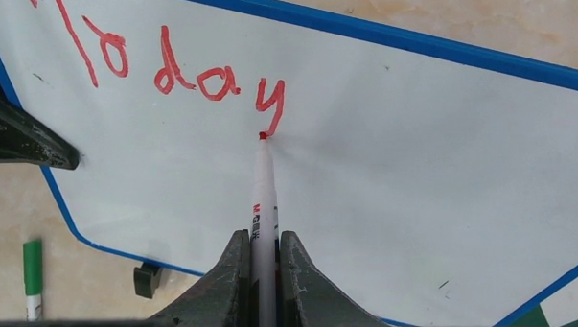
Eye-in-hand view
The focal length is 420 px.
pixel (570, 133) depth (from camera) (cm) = 15.2
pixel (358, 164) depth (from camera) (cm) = 18.5
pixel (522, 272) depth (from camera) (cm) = 21.8
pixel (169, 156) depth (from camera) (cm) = 20.8
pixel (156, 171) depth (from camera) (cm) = 21.9
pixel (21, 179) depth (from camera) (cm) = 32.2
